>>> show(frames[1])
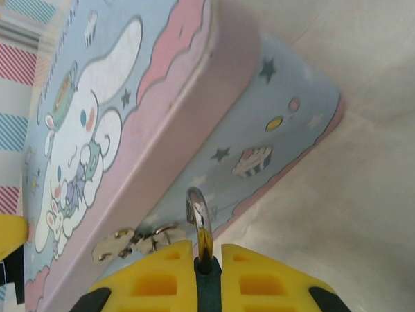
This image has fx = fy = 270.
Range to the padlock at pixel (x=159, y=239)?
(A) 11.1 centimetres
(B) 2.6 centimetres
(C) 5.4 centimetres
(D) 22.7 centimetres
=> A
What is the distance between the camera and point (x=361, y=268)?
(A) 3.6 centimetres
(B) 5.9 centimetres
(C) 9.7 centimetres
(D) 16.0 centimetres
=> C
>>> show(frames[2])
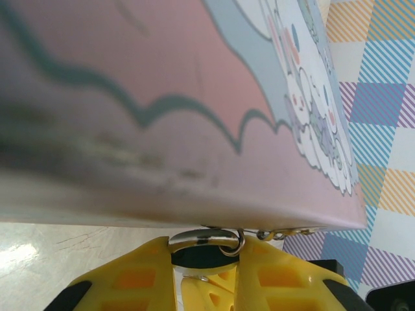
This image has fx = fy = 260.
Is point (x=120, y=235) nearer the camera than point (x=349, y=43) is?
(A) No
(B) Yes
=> B
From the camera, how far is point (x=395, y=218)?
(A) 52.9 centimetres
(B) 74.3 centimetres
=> A
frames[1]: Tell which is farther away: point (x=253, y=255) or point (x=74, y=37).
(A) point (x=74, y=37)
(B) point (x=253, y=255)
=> A
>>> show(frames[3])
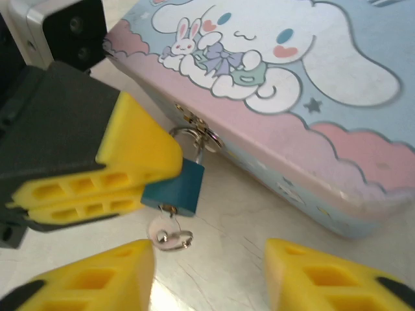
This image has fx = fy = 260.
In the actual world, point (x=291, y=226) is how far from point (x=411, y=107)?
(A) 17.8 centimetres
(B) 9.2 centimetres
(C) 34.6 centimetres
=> B
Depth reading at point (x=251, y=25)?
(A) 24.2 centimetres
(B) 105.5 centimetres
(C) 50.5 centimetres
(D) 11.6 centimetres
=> D
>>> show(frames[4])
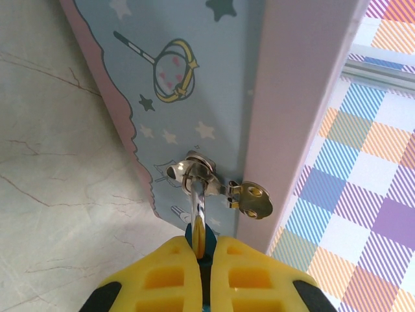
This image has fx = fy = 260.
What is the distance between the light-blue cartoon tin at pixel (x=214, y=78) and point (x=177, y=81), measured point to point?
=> 1.1 centimetres
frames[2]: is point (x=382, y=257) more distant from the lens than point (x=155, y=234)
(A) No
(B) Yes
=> B
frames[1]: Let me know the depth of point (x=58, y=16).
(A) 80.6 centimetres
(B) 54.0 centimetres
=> B
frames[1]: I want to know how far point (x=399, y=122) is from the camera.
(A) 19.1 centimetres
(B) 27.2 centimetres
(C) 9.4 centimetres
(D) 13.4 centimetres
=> C
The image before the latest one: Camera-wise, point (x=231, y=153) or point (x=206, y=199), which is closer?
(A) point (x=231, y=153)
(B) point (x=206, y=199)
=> A
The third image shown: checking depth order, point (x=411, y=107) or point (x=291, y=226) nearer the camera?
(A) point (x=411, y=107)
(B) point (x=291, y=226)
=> A
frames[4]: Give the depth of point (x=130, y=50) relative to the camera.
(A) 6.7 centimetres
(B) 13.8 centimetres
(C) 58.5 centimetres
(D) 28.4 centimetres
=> A
